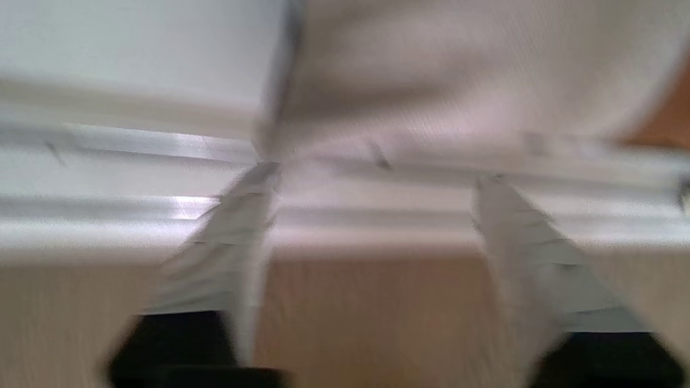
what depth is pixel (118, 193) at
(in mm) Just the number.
254

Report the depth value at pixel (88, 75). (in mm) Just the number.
228

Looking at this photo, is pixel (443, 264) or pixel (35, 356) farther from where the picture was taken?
pixel (443, 264)

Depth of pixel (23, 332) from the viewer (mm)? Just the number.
273

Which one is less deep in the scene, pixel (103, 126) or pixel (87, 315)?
pixel (103, 126)

